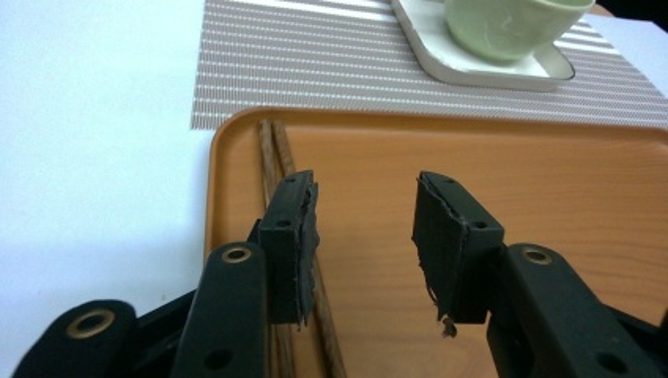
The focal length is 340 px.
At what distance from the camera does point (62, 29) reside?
0.726 feet

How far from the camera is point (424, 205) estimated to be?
9.9 centimetres

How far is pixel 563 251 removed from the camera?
0.643 ft

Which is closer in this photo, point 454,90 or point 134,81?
point 134,81

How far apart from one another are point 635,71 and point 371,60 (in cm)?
32.1

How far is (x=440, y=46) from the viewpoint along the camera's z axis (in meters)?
0.306

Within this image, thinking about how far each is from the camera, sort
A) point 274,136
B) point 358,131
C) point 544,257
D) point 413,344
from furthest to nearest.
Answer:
point 358,131
point 274,136
point 413,344
point 544,257

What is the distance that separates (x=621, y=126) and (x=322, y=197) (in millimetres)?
258

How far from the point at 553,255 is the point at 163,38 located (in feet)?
0.864

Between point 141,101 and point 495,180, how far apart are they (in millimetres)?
222

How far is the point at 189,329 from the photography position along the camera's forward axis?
54 mm

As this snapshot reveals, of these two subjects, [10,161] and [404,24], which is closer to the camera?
[10,161]

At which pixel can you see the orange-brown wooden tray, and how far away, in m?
(552, 174), 0.235 m

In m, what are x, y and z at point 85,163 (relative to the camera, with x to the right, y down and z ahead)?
(-0.123, -0.013, 0.168)

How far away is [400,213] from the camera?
18.7 cm

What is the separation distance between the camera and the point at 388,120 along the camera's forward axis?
219 mm

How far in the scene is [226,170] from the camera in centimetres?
17.6

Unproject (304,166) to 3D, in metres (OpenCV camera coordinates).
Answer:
(-0.016, -0.013, 0.192)
